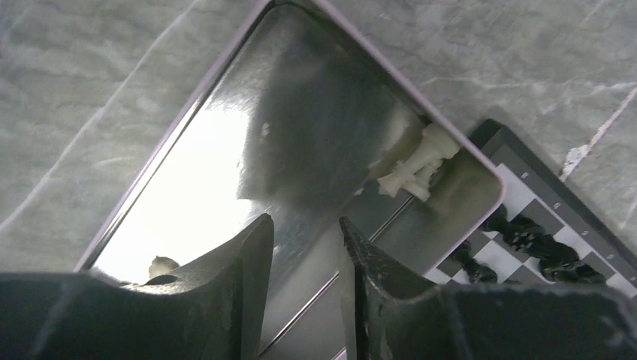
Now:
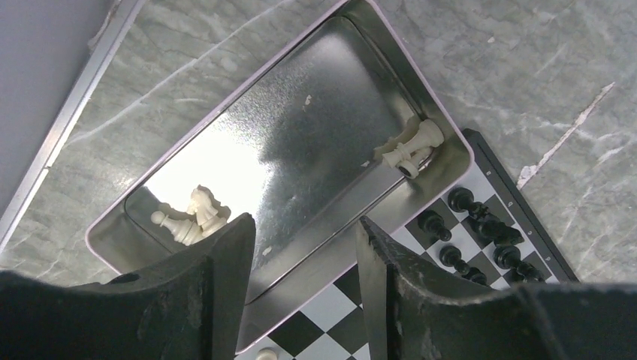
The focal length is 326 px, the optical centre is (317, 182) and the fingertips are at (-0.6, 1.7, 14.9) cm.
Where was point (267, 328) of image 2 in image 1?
out of view
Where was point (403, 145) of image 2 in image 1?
[403, 165]
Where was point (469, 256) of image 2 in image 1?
[508, 274]
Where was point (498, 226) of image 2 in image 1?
[545, 242]
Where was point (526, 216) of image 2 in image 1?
[579, 214]
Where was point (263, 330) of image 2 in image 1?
out of view
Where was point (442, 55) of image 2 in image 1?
[442, 27]
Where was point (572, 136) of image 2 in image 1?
[636, 97]
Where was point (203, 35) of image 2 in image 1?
[100, 74]
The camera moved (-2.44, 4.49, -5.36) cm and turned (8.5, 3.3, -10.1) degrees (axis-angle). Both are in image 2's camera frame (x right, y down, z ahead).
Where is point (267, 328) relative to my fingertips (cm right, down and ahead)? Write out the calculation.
In image 1: out of view, so can't triangulate
Depth ≈ 22.7 cm
Right of the camera ≈ -3.6 cm
Down from the camera ≈ 10.3 cm
From the fingertips = (right, down, depth) − fingertips = (-3.6, 10.3, 22.7) − (-0.6, 1.7, 14.9) = (-3.0, 8.6, 7.8) cm
If I closed now, would that point be between the fingertips? no
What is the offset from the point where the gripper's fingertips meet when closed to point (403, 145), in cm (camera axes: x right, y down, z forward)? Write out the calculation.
In image 1: (403, 165)
Lens distortion: small
Corrected for the turn = (403, 165) rotated by (-8.5, -3.3, 10.1) degrees = (381, 227)
Disparity in y = 227 − 145 = 82 px
Pixels from centre = 227 − 182 = 45 px
Depth = (focal length × move down − pixels from centre × move ahead) / disparity = (326 × 4.49 − 45 × (-5.36)) / 82 = (1463.74 − (-241.2)) / 82 = 1704.94 / 82 = 20.8 cm
Right of the camera = (x − centre x) × depth / focal length = (403 − 317) × 20.8 / 326 = 5.5 cm
Down from the camera = (y − centre y) × depth / focal length = (145 − 182) × 20.8 / 326 = -2.4 cm
From the fingertips = (right, down, depth) − fingertips = (5.5, -2.4, 20.8) − (-0.6, 1.7, 14.9) = (6.1, -4.1, 5.9) cm
If I closed now, would that point be between the fingertips? no
